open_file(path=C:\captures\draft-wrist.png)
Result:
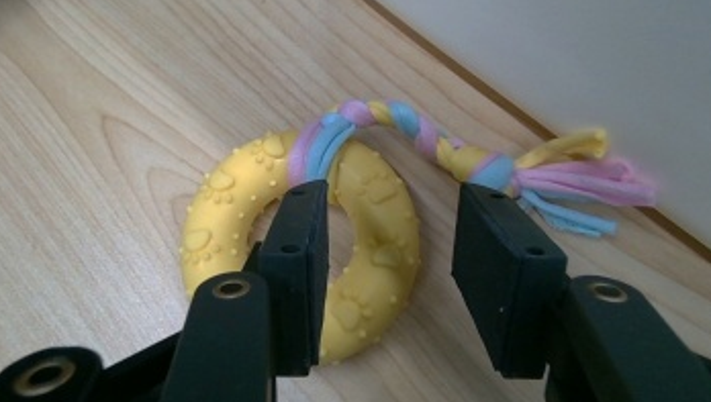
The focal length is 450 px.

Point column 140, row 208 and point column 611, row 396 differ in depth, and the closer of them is point column 611, row 396.
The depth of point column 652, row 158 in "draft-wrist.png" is 4.5 inches.
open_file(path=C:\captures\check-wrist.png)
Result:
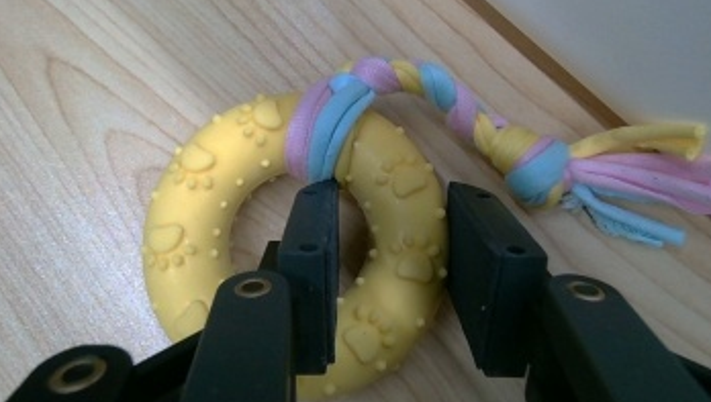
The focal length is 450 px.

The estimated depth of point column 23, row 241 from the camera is 4.4 inches.
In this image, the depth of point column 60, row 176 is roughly 4.6 inches.
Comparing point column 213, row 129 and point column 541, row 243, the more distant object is point column 541, row 243.
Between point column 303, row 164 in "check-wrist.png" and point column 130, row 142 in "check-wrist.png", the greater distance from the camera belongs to point column 130, row 142 in "check-wrist.png".
